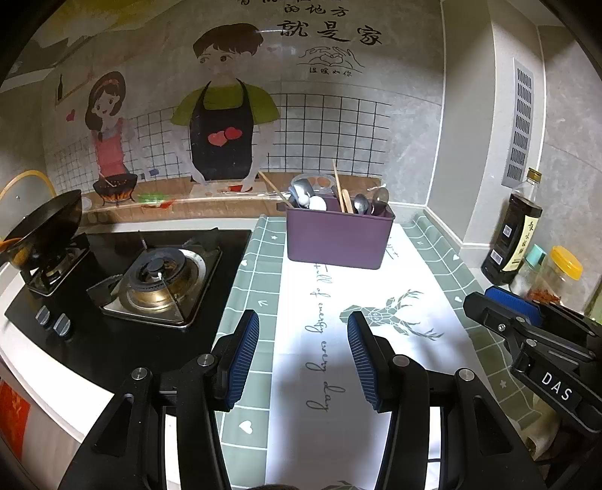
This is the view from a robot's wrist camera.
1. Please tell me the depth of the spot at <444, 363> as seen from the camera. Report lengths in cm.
The z-distance from the camera to the spot at <444, 363> is 25.2 centimeters.
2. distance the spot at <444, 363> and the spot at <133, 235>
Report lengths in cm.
distance from the spot at <444, 363> to the spot at <133, 235> is roughly 73.9 centimeters
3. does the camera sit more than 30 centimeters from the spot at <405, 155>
yes
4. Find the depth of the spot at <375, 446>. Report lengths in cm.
The range from the camera to the spot at <375, 446> is 17.3 centimeters.
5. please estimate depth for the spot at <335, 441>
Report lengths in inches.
The spot at <335, 441> appears at a camera distance of 7.2 inches.
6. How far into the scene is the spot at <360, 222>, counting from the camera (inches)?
From the viewpoint of this photo, the spot at <360, 222> is 14.8 inches away.
